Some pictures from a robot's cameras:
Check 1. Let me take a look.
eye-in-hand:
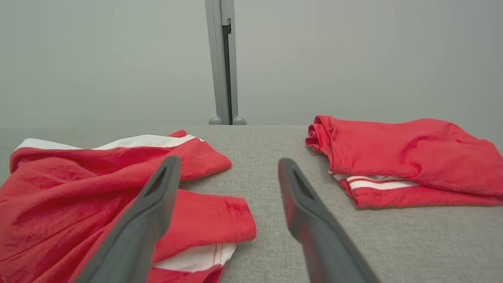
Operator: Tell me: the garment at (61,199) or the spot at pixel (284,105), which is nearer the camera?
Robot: the garment at (61,199)
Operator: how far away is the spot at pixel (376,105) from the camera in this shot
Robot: 27 inches
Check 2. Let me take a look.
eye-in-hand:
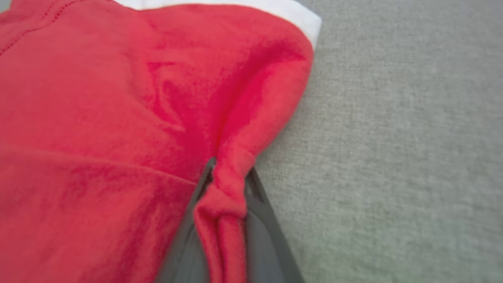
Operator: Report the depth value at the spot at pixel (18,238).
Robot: 3 inches
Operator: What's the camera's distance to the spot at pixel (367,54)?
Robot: 6 inches
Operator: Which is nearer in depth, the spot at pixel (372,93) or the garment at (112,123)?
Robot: the garment at (112,123)
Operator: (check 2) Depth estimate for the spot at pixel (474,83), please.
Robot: 5 inches
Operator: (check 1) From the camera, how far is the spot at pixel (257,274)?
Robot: 8 inches
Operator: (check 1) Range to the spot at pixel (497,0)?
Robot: 22 inches
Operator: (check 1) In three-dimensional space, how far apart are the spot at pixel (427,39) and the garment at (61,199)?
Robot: 30 inches
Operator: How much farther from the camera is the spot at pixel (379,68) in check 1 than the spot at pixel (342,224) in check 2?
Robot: 22 inches
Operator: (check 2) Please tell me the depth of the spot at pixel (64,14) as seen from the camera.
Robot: 5 inches
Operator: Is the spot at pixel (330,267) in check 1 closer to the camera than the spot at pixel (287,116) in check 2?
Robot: yes
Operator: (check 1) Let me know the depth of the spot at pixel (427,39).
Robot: 24 inches
